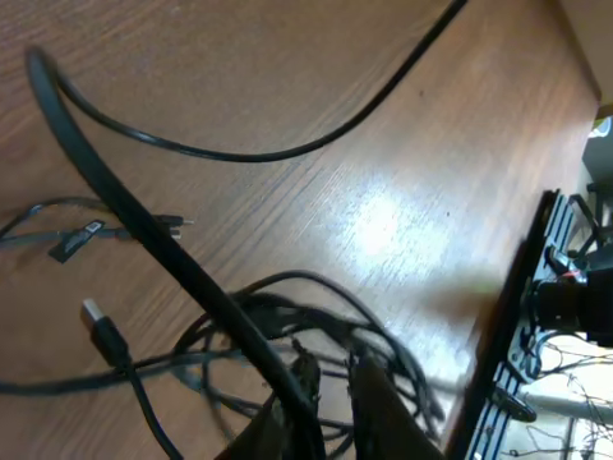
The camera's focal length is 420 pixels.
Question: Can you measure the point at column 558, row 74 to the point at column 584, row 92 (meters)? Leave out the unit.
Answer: 0.101

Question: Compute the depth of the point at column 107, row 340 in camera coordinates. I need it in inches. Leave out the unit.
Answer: 11.1

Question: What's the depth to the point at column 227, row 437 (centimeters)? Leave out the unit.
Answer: 31.8

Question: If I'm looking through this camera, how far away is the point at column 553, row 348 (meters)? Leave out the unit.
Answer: 0.534

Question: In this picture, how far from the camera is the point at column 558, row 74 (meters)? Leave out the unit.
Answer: 0.688

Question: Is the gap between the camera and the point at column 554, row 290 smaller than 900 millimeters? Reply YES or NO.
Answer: YES

